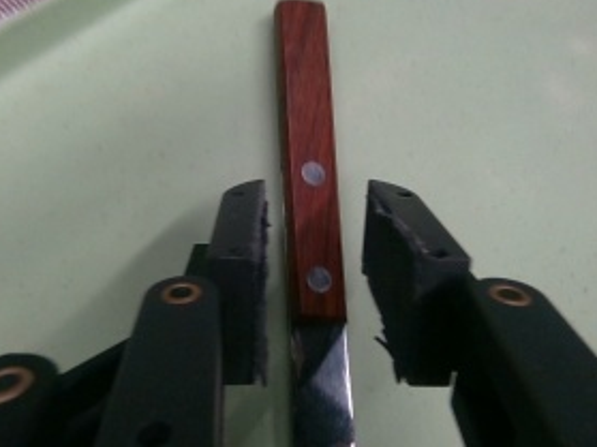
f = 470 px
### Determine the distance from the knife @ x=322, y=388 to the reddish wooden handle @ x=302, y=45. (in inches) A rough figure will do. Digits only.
3

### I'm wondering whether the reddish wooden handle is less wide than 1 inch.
yes

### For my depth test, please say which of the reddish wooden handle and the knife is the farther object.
reddish wooden handle

